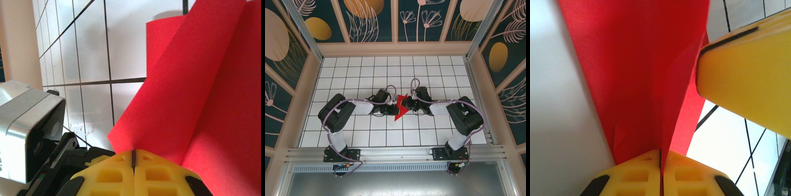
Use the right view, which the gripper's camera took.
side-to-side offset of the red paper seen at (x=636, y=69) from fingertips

1.3 cm left

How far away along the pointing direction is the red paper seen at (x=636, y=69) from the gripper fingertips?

1.2 cm

